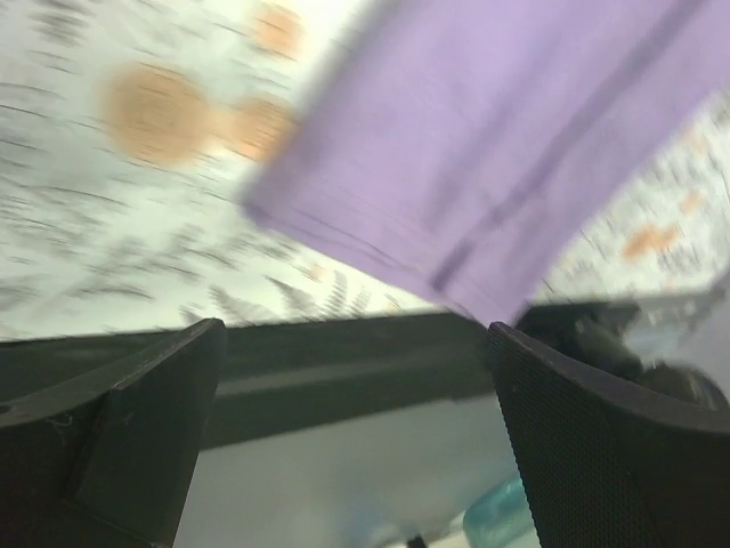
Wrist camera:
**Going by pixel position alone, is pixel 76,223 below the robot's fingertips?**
No

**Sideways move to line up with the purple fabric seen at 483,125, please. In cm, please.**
Right: 6.9 cm

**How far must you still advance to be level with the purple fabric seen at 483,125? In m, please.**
0.136 m

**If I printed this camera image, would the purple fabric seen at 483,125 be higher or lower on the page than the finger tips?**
Higher

